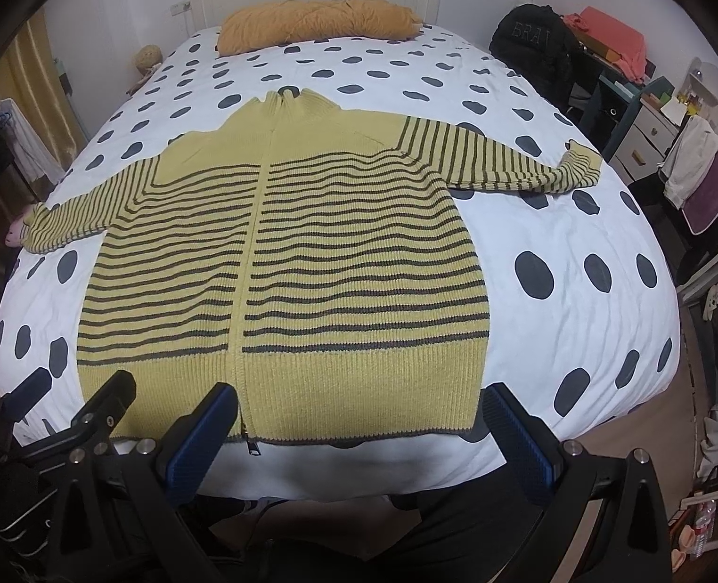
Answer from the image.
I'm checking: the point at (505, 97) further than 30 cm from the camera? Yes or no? yes
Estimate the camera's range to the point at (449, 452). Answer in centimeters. 26.2 cm
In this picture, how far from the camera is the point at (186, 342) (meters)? 0.249 m
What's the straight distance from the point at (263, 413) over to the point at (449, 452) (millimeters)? 195 mm
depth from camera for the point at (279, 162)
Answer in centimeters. 38.7 cm
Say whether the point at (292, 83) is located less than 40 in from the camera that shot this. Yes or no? yes
